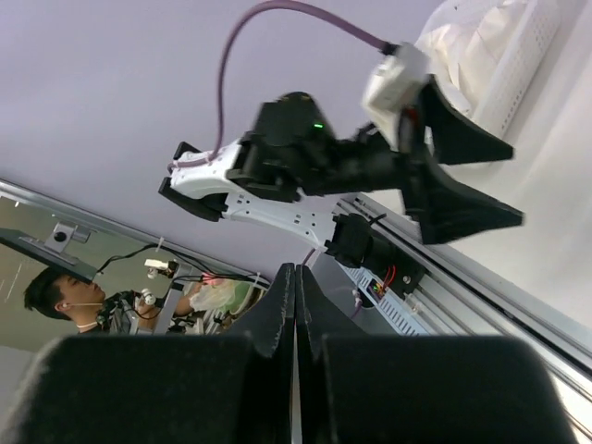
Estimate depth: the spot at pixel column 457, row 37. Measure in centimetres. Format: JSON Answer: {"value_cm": 60.2}
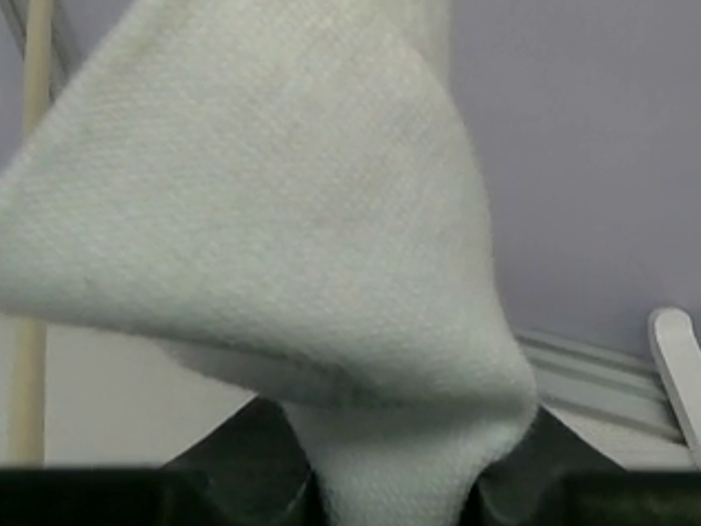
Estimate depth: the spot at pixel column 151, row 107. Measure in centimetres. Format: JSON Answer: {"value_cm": 6.9}
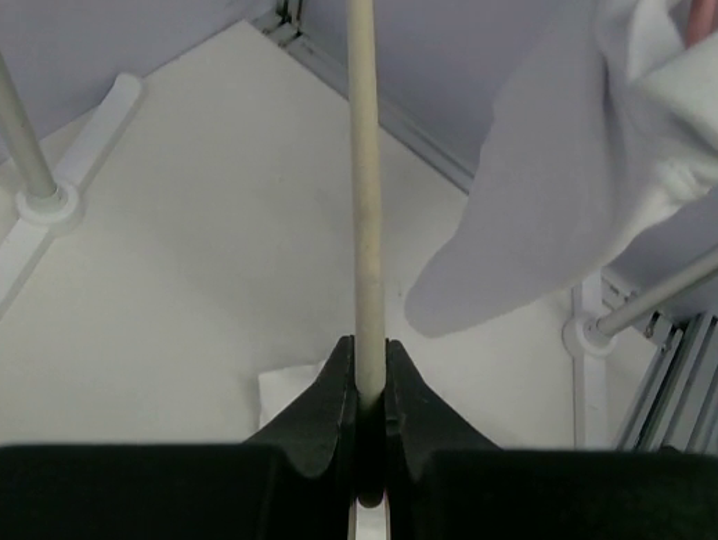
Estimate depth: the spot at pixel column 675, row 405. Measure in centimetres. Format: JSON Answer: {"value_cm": 63.7}
